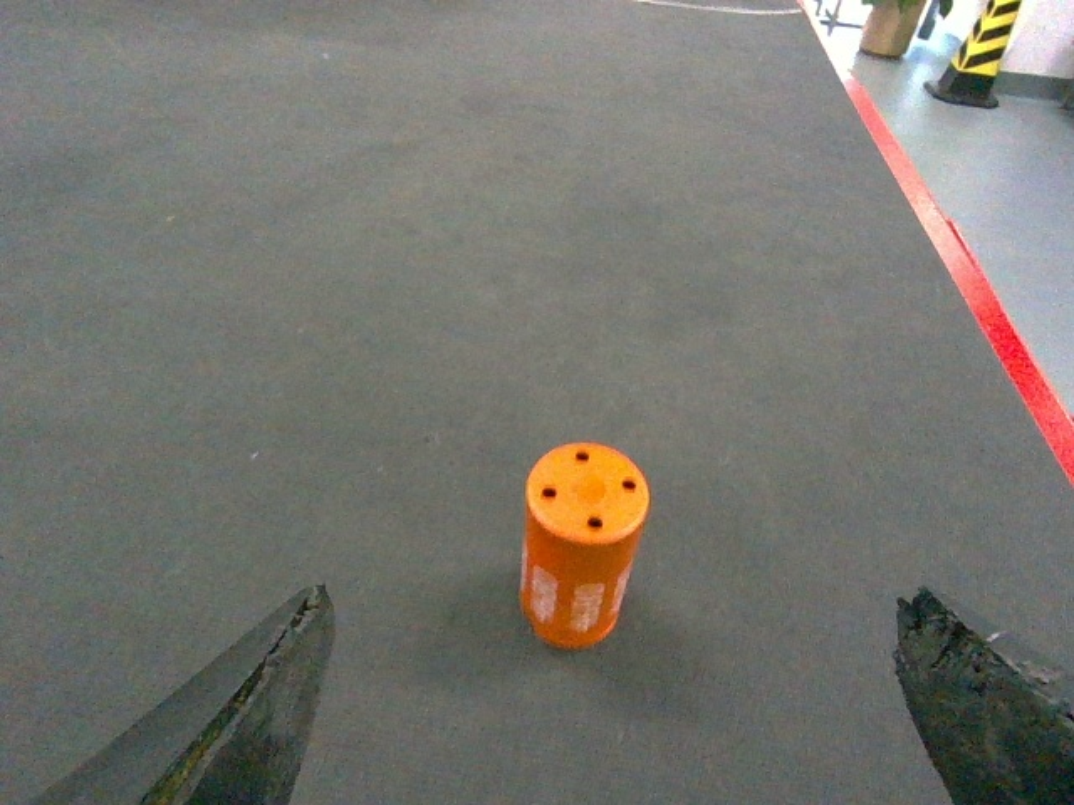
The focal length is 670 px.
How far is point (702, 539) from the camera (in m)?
0.32
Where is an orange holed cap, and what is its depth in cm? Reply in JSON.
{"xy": [588, 493], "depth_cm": 22.4}
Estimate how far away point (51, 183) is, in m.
0.50
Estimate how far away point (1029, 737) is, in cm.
7.5
